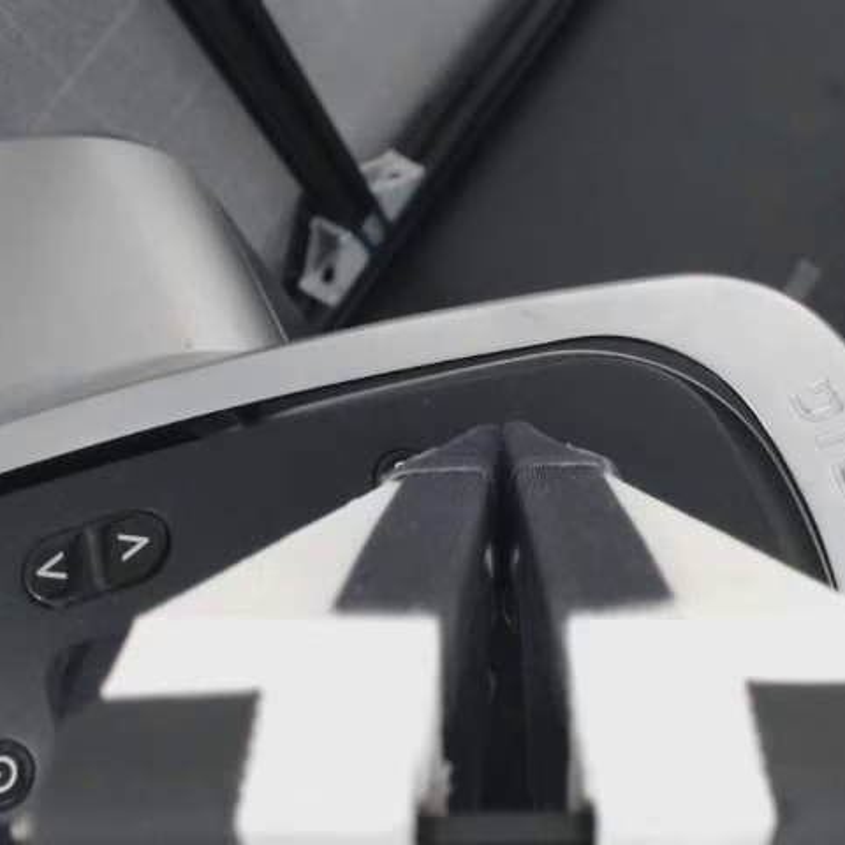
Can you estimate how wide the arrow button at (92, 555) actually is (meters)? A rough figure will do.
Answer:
Approx. 0.01 meters.
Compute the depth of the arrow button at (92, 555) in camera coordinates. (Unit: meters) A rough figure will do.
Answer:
Approx. 0.16 meters.
